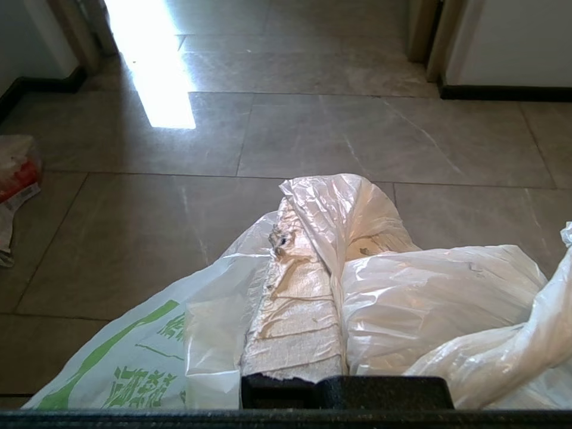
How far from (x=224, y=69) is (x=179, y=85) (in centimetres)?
16.8

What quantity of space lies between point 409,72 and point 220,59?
2.151 ft

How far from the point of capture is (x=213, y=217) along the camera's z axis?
3.054ft

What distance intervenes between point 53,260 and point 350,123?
0.847 metres

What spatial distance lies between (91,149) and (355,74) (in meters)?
0.853

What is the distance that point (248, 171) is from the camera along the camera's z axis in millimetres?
1020

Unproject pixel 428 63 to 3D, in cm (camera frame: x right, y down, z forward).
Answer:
(44.7, -47.4, 119.3)

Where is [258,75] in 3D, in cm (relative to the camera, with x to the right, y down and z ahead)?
(-9.2, -47.0, 129.8)

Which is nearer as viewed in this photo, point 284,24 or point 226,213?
point 226,213

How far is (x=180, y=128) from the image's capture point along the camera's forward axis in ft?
3.732

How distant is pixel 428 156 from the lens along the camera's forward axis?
3.375 feet

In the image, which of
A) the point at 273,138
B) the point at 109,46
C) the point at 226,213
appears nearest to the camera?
the point at 226,213

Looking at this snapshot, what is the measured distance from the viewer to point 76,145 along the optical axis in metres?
1.111

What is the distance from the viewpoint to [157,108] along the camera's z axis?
3.946 feet

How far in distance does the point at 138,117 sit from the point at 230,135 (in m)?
0.310

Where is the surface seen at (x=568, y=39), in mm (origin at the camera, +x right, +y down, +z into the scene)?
(744, -462, 990)

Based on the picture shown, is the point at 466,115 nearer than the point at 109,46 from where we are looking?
Yes

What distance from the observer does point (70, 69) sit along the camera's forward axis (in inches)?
49.24

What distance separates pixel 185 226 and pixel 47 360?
1.241 ft

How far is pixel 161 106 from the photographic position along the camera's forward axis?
1.206 meters

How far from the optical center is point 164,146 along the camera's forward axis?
1.093 m

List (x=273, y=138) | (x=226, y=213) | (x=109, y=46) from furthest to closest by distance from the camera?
1. (x=109, y=46)
2. (x=273, y=138)
3. (x=226, y=213)
